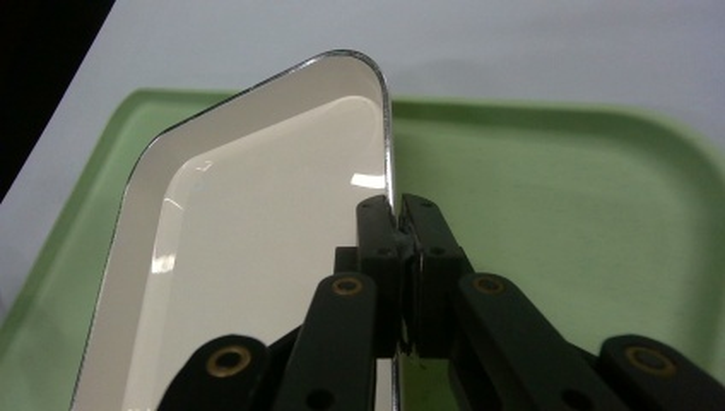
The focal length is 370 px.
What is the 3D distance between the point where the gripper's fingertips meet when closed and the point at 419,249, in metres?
0.031

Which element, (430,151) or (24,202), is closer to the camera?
(430,151)

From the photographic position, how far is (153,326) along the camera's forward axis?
19.8 cm

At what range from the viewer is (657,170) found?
0.333 feet

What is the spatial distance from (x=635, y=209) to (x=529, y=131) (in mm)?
39

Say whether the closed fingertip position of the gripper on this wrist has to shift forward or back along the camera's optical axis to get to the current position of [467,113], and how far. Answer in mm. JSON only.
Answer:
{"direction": "forward", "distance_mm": 20}

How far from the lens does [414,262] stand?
82 mm

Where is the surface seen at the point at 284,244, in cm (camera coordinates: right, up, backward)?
(-3.4, -1.7, -16.7)

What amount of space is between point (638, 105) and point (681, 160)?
1.05 inches

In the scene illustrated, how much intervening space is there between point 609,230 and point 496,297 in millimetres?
59

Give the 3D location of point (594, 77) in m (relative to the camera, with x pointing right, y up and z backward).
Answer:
(0.079, 0.043, -0.124)

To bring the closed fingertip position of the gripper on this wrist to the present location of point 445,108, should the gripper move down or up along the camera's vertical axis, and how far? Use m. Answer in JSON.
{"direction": "up", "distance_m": 0.044}

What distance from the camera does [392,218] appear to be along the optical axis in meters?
0.098

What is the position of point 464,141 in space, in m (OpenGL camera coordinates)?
(0.038, 0.024, -0.136)

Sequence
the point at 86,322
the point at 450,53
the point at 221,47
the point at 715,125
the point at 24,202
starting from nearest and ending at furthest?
1. the point at 715,125
2. the point at 450,53
3. the point at 86,322
4. the point at 221,47
5. the point at 24,202

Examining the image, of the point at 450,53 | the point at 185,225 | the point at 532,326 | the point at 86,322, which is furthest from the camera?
the point at 86,322

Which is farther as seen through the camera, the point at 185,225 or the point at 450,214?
the point at 185,225

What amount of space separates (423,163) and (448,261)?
7.1 centimetres

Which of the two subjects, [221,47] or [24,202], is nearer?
[221,47]

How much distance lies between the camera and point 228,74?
0.824 ft

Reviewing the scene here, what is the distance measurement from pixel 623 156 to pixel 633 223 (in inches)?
0.79

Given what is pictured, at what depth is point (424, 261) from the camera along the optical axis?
3.05 inches

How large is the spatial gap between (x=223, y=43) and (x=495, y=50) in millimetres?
205

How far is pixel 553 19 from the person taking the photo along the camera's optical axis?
13.9 cm

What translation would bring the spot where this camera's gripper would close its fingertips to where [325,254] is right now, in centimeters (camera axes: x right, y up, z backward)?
(-2.3, -1.1, -3.7)

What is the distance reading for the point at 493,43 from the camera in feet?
0.490

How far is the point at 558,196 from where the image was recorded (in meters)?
0.114
